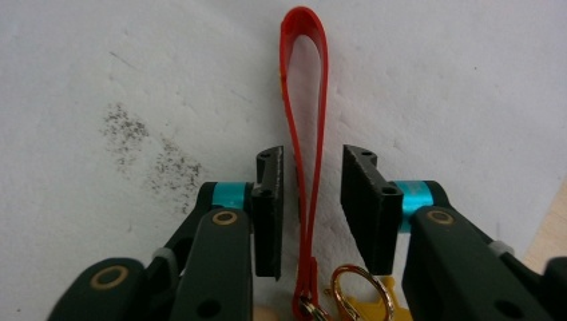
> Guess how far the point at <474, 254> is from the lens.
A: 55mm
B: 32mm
A: 55mm
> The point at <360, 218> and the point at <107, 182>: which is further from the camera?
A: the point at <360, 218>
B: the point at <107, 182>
B: the point at <107, 182>
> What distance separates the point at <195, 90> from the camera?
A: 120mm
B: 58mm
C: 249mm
A: 120mm
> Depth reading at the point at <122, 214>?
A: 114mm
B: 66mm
A: 114mm
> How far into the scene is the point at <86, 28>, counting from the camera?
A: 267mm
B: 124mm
B: 124mm
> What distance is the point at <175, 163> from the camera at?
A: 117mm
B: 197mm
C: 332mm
A: 117mm
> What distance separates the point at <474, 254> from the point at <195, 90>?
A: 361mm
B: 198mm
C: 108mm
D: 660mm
C: 108mm
